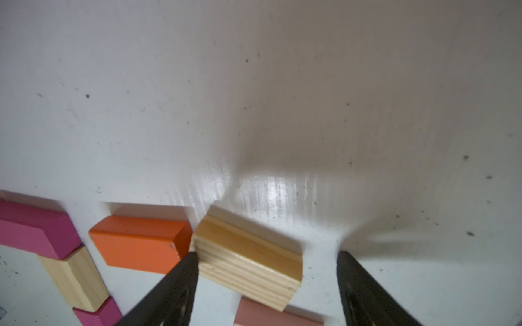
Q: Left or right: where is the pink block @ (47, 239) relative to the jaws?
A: Left.
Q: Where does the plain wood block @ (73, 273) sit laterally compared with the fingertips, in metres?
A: 0.145 m to the left.
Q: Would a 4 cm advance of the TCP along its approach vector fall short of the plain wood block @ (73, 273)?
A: No.
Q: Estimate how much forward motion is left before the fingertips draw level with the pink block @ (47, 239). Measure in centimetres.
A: 2.4 cm.
